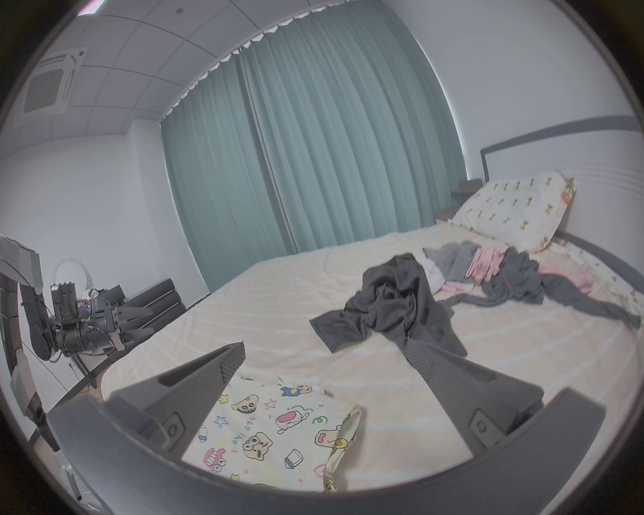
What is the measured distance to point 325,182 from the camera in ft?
4.711

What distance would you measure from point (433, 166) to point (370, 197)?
63.3 cm

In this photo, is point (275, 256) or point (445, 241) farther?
point (275, 256)

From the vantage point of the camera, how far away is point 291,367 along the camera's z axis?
0.344m

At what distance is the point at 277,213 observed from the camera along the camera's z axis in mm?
1653

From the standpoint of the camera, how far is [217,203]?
1782mm

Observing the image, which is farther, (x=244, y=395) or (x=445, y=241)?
(x=445, y=241)

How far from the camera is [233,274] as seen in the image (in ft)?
6.888

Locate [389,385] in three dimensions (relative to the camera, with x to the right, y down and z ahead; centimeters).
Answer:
(11.6, 21.7, 24.3)

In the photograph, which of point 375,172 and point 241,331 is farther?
point 375,172

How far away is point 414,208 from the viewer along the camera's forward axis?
1334 millimetres

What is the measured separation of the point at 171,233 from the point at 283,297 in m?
2.259

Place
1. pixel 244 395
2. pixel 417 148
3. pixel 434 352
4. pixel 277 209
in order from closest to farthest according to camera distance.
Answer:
pixel 434 352 → pixel 244 395 → pixel 417 148 → pixel 277 209

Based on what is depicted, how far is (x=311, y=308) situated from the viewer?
570mm

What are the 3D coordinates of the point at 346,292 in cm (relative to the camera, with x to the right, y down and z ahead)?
(8.7, 12.0, 59.3)

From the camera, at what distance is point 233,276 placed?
83.03 inches

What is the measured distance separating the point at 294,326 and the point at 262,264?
42.92 inches

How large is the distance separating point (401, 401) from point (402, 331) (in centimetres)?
12.5

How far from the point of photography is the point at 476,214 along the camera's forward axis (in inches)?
27.70

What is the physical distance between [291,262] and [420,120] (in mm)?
1555

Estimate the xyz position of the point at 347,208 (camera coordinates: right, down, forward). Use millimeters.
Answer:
(226, -429, 1468)

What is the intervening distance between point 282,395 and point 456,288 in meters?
0.491

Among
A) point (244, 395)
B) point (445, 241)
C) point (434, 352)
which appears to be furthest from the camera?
point (445, 241)
